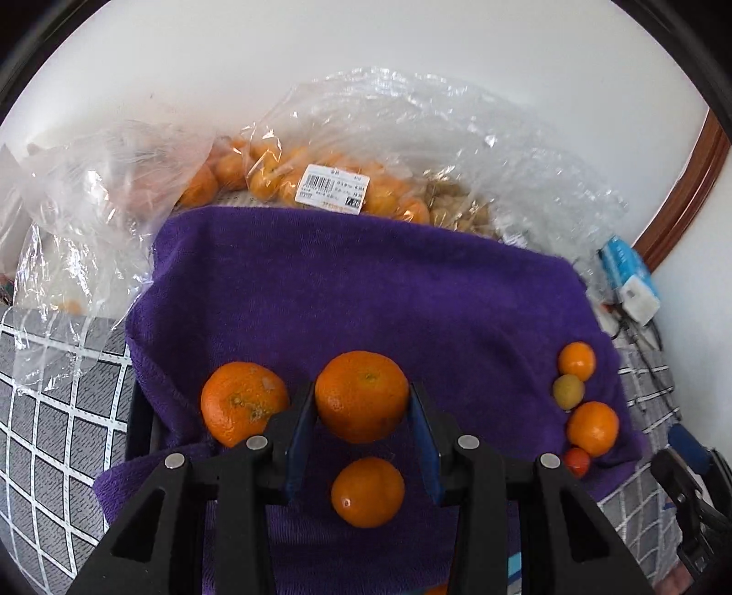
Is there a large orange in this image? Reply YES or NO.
YES
